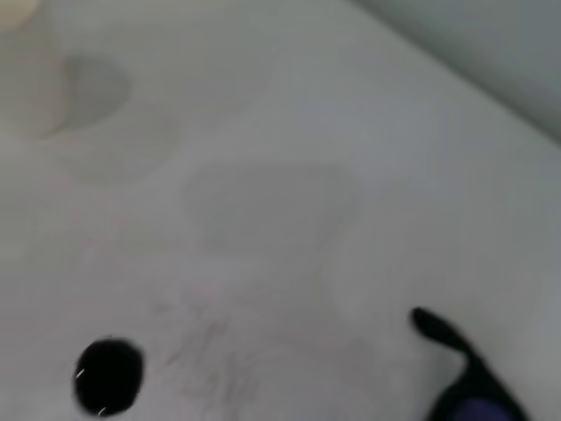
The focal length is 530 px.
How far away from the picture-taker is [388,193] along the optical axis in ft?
0.97

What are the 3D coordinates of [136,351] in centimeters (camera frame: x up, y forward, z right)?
(-6.3, 24.3, -6.8)

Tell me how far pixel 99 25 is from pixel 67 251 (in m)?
0.18

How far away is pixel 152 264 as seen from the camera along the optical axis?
266 mm

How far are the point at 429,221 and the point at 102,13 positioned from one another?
0.26m

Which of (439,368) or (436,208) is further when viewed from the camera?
(436,208)

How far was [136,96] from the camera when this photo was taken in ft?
1.08

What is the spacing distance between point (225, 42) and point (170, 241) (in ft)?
0.51

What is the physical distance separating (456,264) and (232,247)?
0.11m

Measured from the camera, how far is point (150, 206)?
0.28 m

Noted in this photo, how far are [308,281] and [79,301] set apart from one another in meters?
0.11

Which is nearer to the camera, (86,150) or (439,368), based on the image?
(439,368)

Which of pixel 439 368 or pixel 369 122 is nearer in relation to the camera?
pixel 439 368

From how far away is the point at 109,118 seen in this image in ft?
1.04

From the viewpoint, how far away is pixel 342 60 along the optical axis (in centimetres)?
35.3

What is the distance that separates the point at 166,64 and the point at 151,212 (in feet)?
0.38

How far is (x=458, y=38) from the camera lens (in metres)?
0.35

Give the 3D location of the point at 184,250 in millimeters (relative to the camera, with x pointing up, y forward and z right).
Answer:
(-20, 270, -52)

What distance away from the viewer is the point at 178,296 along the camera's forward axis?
0.26 meters

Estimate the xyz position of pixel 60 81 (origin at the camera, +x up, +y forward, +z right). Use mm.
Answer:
(73, 300, -126)

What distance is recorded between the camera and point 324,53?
356 mm
